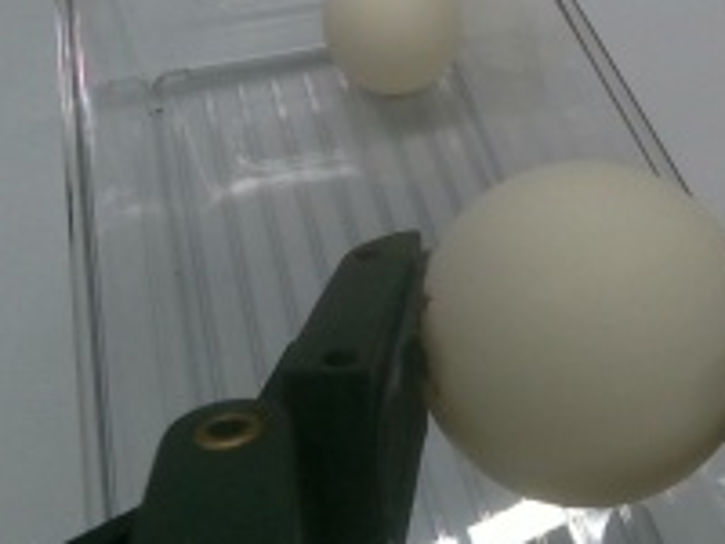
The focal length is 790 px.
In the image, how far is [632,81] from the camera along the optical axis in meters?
0.25

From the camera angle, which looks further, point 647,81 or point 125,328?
point 647,81

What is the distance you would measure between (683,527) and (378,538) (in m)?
0.13

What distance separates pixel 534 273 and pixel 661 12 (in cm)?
23.1

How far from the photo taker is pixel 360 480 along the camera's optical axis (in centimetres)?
7.3

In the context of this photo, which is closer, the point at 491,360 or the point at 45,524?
the point at 491,360

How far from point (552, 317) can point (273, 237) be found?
15.7cm

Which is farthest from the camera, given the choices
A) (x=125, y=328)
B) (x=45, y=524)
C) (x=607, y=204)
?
(x=125, y=328)

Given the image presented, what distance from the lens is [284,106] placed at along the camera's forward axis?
9.70 inches

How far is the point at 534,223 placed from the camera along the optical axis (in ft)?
0.25

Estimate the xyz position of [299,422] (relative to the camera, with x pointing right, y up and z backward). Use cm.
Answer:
(-0.5, -1.3, -6.9)

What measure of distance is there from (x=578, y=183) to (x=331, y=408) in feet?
0.11

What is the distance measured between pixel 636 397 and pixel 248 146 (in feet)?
0.61

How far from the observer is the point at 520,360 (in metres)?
0.07

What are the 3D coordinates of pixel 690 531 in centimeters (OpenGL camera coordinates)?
(7.4, -5.9, -17.0)

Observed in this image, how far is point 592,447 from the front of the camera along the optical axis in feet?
0.24

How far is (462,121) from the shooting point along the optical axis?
0.789 ft

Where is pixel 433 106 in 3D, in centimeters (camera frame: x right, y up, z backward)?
(2.3, 5.1, -24.4)

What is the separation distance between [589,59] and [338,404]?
0.706 feet

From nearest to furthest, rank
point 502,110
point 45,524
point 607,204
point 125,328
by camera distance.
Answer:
point 607,204
point 45,524
point 125,328
point 502,110

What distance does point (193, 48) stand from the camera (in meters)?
0.26

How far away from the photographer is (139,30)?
9.58 inches

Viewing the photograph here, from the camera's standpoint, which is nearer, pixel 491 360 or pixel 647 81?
pixel 491 360
